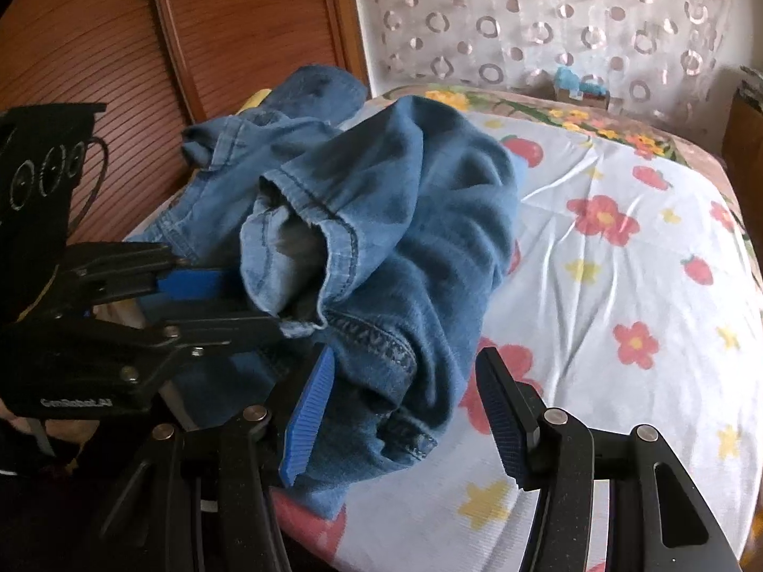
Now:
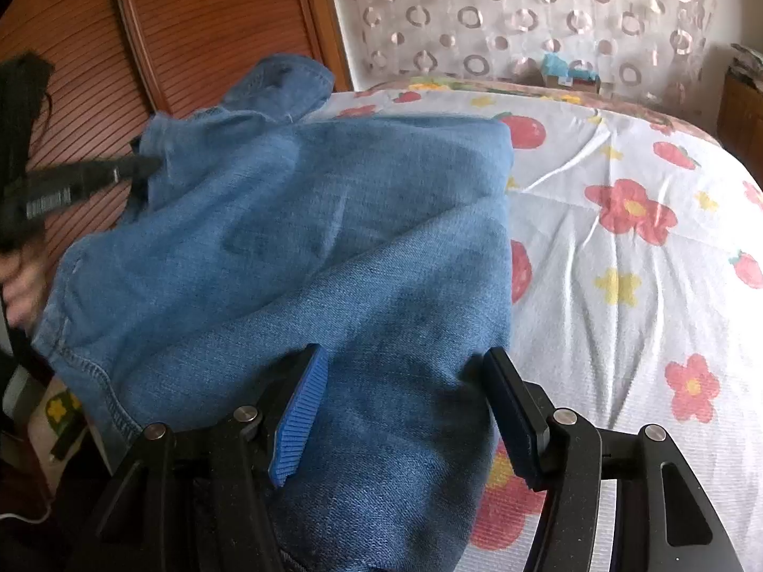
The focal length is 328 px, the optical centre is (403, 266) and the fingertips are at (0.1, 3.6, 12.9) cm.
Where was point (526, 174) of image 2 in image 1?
[523, 187]
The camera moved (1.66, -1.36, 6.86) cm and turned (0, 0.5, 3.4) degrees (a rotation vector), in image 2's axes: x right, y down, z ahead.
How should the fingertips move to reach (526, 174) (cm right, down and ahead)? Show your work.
Same point in image 1: (523, 187)
Lens distortion: small
Without the rotation = (523, 187) rotated by (0, -0.5, -3.4) degrees = (515, 180)
Parallax in x = 515 − 526 = -11 px
Pixels from centre = 515 − 403 = 112 px
Depth = (focal length × move right − pixels from centre × move ahead) / parallax = (328 × 1.66 − 112 × 6.86) / (-11) = (544.48 − 768.32) / (-11) = -223.84 / (-11) = 20.3 cm
Right of the camera ≈ 8.3 cm
Down from the camera ≈ -6.2 cm
From the fingertips = (right, down, depth) − fingertips = (8.3, -6.2, 20.3) − (0.1, 3.6, 12.9) = (8.2, -9.8, 7.4) cm
Between the fingers? no
